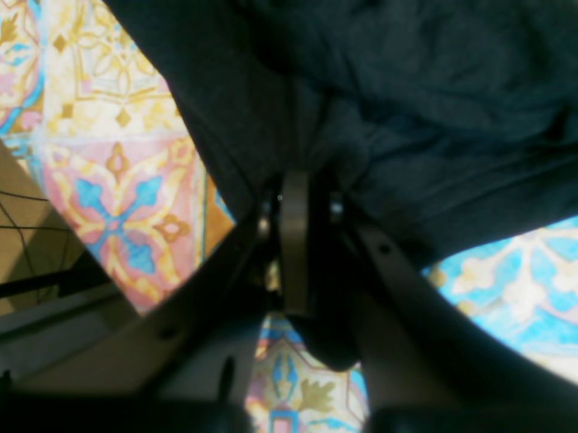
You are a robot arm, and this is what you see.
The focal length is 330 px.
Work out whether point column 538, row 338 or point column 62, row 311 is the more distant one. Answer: The farther one is point column 62, row 311.
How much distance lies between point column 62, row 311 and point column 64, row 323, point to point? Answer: About 0.9 centimeters.
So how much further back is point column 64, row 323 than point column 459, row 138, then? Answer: The gap is 11.1 centimeters.
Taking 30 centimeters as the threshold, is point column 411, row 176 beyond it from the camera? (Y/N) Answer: N
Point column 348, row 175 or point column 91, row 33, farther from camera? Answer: Farther: point column 91, row 33
